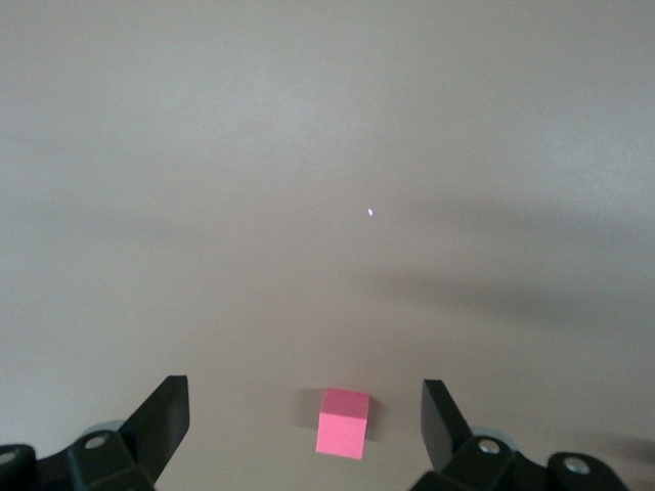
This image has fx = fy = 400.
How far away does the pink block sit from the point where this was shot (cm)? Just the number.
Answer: 51.7
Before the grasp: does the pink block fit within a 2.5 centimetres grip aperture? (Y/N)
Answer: N
